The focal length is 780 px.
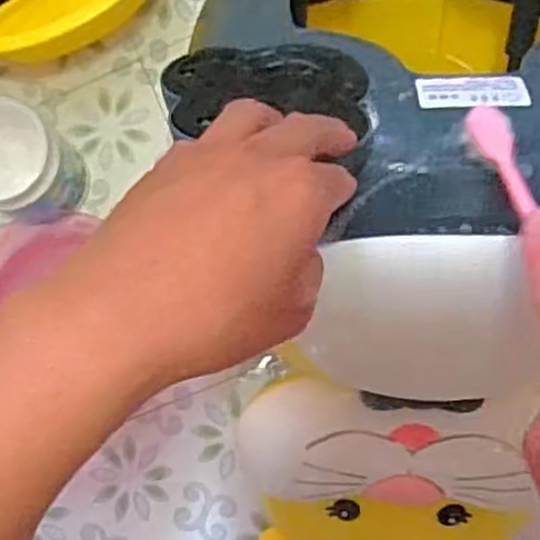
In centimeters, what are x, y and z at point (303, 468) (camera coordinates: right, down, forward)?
(2.3, 13.9, 54.0)

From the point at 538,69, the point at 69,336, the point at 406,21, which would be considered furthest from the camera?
the point at 406,21

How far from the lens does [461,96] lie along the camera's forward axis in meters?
0.38

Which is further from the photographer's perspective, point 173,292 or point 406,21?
point 406,21

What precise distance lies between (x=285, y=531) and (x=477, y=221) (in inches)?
14.07

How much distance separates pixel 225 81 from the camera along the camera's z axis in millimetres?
398

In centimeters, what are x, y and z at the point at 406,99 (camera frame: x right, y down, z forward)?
(6.3, -8.0, 38.2)

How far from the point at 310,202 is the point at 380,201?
0.13 meters

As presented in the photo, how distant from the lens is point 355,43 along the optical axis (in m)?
0.43

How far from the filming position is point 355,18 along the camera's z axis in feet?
2.14

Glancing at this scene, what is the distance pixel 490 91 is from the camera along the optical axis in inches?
15.10

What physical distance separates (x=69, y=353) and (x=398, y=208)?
0.678 ft

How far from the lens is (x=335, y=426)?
52.4 centimetres

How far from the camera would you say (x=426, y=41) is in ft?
2.16

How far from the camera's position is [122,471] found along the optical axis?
2.200 feet

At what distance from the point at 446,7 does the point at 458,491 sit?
374 mm

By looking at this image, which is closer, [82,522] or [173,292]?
[173,292]

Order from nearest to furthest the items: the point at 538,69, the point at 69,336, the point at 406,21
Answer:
the point at 69,336 → the point at 538,69 → the point at 406,21

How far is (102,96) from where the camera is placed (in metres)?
0.72

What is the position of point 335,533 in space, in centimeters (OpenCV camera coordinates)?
(5.1, 21.2, 61.8)

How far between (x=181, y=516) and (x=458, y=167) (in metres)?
0.43

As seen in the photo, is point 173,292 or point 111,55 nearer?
point 173,292

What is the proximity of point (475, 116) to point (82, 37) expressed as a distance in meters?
0.42
